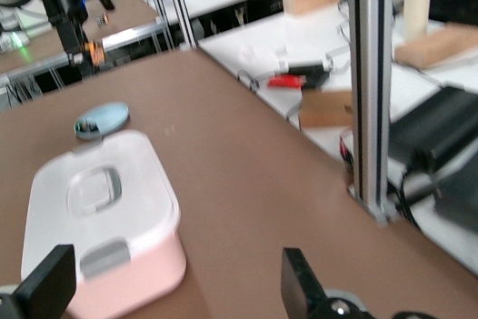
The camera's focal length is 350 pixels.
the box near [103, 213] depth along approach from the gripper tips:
0.370 m
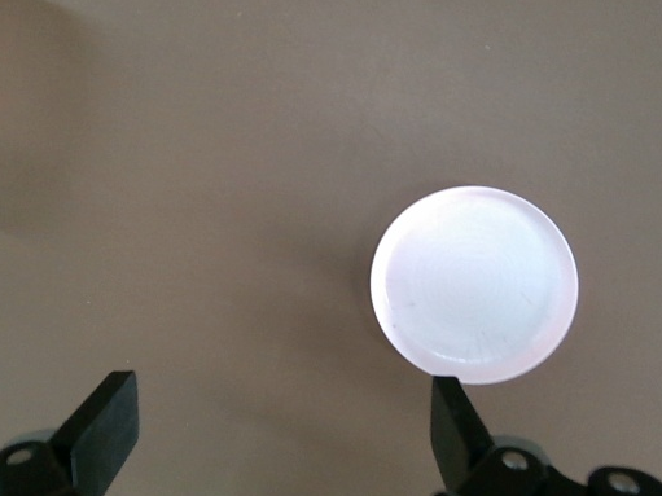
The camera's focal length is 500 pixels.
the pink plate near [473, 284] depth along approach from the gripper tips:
0.305 m
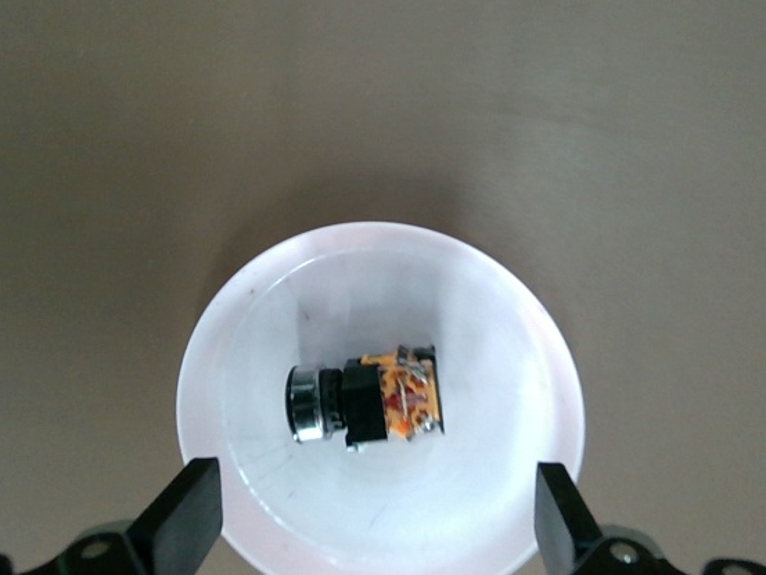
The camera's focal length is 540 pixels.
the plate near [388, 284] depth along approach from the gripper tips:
0.089 m
